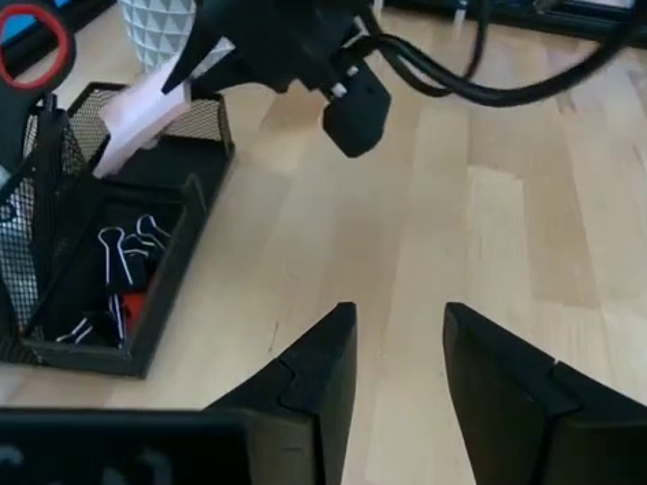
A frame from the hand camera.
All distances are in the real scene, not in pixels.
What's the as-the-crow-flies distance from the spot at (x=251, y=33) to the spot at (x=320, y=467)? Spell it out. Twenty-two centimetres
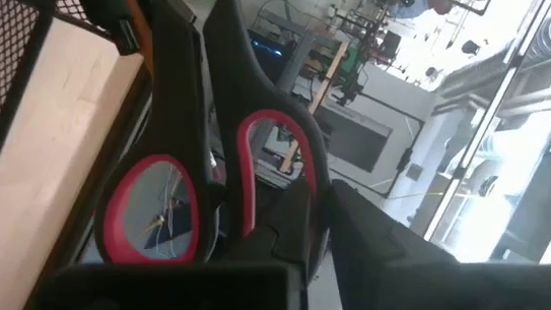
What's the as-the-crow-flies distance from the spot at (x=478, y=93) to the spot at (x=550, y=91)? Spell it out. Sixty-two centimetres
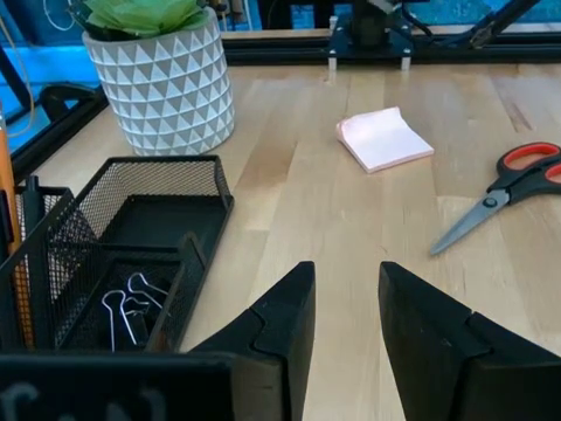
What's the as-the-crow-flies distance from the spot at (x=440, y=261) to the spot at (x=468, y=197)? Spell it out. Eight centimetres
